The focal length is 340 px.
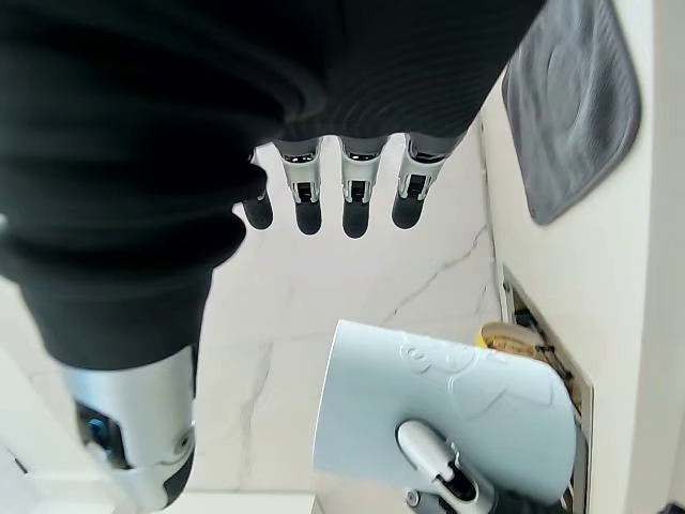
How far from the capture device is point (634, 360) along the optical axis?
32.5 cm

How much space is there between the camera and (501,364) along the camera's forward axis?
0.588ft

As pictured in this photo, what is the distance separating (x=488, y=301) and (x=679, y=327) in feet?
2.115

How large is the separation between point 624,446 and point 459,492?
1.181ft

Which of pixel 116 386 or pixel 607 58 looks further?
pixel 607 58

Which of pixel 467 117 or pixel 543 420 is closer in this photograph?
pixel 467 117

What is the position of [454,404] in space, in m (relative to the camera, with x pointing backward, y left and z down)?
(-0.172, -0.066, 0.065)

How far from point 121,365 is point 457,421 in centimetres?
15.9

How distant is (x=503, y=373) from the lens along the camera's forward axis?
0.573ft

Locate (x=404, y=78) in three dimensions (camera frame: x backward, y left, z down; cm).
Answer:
(-6.8, -1.6, -3.9)

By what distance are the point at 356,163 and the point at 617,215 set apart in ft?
0.846

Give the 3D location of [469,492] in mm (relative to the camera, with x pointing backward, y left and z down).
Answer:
(-156, -67, 99)

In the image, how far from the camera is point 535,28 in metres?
0.372

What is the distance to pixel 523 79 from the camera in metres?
0.434

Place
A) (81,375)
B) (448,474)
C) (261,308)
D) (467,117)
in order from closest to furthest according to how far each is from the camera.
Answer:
(81,375) < (467,117) < (448,474) < (261,308)

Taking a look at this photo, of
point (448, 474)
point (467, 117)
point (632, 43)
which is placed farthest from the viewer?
point (632, 43)

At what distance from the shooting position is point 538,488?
0.158 meters

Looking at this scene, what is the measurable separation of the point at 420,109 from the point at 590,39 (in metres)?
0.311

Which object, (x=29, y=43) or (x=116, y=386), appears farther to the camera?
(x=116, y=386)

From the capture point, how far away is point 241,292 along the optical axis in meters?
1.020

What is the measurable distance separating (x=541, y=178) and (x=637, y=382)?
0.811 ft

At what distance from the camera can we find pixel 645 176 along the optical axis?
0.255 metres

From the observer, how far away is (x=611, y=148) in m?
0.265
